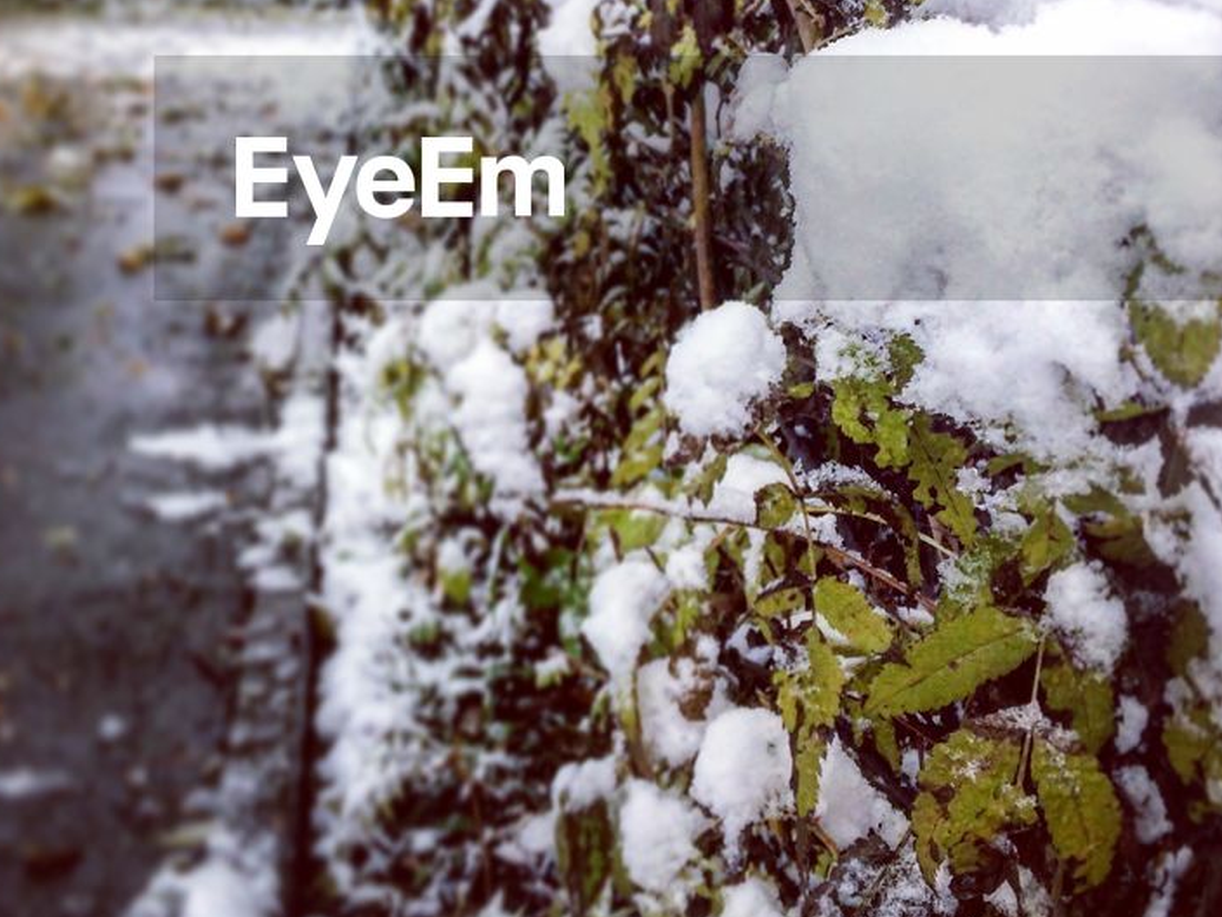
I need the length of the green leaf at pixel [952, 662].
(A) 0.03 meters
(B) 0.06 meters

B

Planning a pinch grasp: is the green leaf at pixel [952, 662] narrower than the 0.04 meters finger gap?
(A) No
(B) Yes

B

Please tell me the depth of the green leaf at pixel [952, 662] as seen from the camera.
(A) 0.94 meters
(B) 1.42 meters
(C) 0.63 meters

C

